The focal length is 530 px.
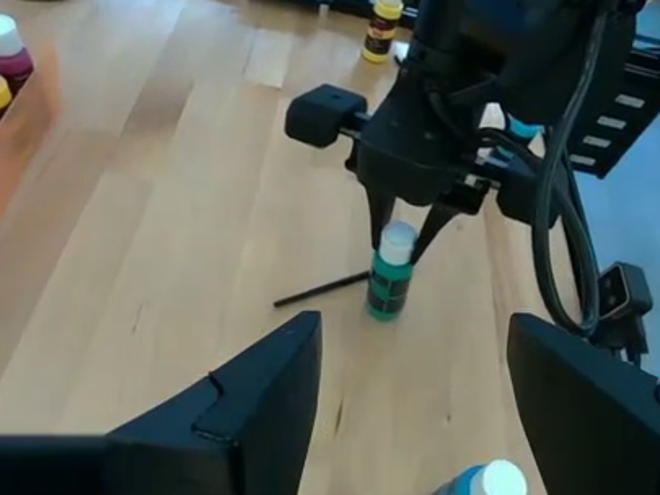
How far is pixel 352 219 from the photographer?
516 millimetres

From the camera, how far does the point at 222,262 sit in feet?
1.51

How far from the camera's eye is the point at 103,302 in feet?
1.39

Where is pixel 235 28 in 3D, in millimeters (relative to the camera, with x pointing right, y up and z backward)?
(-117, 273, -661)

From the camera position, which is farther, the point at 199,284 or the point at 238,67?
the point at 238,67

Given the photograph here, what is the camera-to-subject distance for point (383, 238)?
1.262 feet

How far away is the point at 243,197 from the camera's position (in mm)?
507

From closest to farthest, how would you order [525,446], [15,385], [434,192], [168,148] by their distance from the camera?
[434,192]
[15,385]
[525,446]
[168,148]

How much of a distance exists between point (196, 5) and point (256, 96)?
0.18 meters

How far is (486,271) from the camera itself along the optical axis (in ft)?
1.67

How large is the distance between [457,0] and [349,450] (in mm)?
308

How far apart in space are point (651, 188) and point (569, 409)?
224.6 centimetres

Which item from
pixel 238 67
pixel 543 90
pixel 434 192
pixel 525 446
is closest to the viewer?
pixel 543 90

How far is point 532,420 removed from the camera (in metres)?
0.09

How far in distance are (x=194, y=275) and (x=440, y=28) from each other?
0.913 ft

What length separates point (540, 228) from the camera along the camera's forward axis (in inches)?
10.79

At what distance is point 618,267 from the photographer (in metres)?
0.47

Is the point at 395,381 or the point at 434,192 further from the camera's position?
the point at 395,381

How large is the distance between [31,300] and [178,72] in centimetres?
30.2

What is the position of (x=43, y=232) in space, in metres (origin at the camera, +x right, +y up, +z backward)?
(-0.236, 0.013, -0.449)

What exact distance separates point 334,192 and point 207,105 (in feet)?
0.57

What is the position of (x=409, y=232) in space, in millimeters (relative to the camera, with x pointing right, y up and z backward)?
(59, 12, -386)

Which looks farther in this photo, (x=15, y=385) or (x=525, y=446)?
(x=525, y=446)
